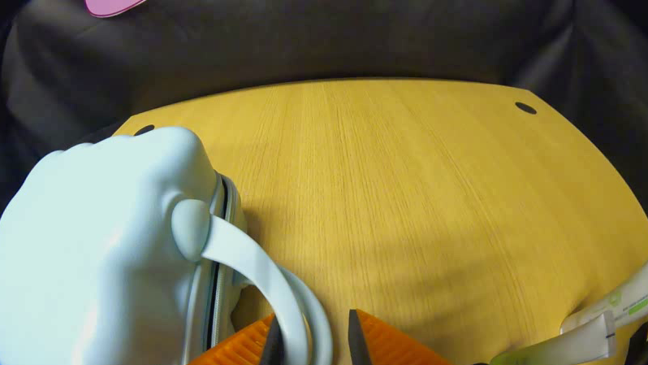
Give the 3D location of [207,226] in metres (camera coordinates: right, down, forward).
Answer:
(-0.063, 0.026, 0.129)

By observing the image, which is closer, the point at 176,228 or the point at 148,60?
the point at 176,228

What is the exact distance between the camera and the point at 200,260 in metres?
0.126

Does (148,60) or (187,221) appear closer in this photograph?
(187,221)

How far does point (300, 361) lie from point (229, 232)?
0.087 m

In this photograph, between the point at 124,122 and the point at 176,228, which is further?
the point at 124,122

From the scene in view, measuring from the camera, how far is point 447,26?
0.422 metres

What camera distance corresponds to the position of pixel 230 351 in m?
0.078

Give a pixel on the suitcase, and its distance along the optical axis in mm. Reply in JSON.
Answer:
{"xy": [98, 275], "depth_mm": 74}

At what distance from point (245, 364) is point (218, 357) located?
0.041ft

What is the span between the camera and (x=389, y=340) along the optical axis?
0.088 meters

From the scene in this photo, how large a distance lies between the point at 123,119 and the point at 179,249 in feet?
2.195

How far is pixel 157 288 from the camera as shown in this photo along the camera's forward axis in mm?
96

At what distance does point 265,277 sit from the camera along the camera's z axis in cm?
12.0

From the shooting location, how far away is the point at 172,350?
0.288 ft

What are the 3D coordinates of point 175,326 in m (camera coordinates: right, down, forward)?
(-0.075, 0.081, 0.096)

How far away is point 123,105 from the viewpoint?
0.502m

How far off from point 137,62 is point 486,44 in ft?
2.620
